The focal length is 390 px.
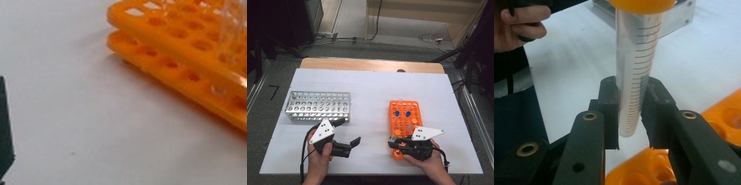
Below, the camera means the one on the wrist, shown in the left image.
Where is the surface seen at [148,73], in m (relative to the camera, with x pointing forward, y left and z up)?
(0.332, -0.022, 0.016)

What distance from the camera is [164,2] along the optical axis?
31.7cm

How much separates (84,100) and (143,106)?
0.04m

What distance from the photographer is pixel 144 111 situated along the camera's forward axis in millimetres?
294

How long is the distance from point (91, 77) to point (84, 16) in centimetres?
10.7

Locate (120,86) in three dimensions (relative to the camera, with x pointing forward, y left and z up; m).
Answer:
(0.315, 0.002, 0.005)

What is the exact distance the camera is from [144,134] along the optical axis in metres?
0.27

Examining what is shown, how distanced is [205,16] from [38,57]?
0.484ft

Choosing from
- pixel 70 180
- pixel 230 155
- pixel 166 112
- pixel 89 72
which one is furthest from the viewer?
pixel 89 72

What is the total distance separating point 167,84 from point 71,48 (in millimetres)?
102

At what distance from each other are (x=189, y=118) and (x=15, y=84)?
136 mm

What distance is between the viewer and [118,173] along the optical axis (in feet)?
0.80

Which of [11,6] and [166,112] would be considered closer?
[166,112]

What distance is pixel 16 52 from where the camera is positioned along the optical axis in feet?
1.11

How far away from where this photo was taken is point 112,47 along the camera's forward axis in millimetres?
328

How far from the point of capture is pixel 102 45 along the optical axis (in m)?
0.36

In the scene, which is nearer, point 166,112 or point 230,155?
point 230,155

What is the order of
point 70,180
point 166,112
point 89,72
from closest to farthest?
point 70,180, point 166,112, point 89,72

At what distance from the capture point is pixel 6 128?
0.09 meters

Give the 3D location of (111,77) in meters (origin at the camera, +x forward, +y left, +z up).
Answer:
(0.323, 0.010, 0.013)

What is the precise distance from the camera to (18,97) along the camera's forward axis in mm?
291

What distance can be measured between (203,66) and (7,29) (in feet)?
0.64

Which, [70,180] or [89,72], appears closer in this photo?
[70,180]
